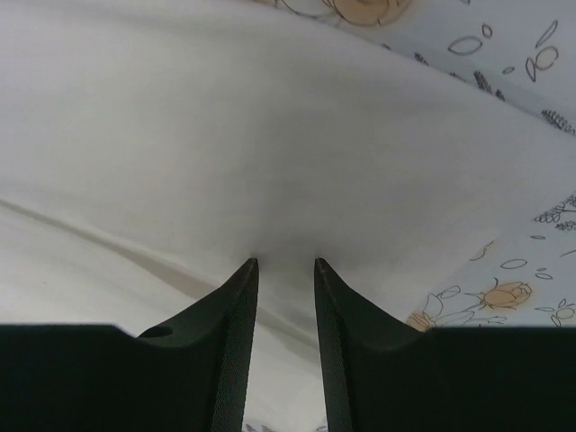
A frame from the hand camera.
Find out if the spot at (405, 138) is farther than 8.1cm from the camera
Yes
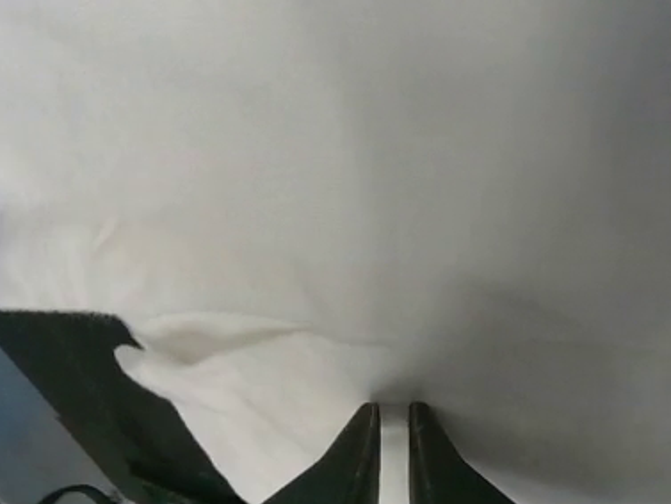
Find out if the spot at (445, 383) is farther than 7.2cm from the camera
Yes
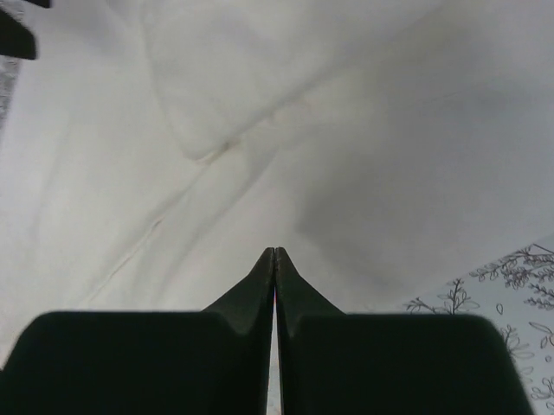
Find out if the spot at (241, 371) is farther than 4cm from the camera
Yes
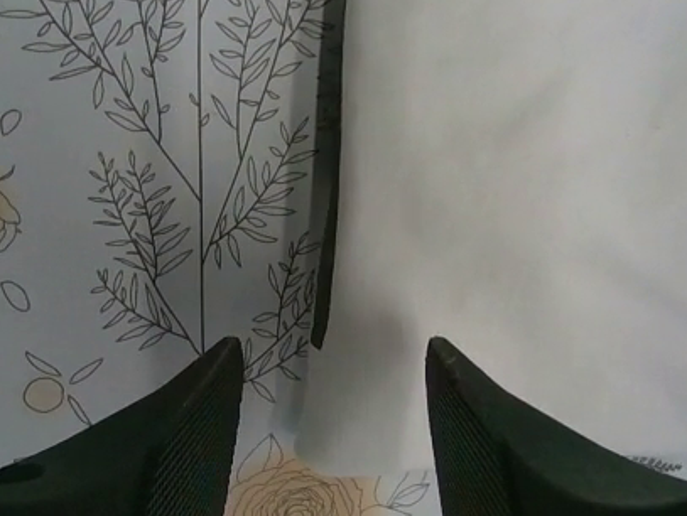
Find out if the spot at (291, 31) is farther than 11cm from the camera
Yes
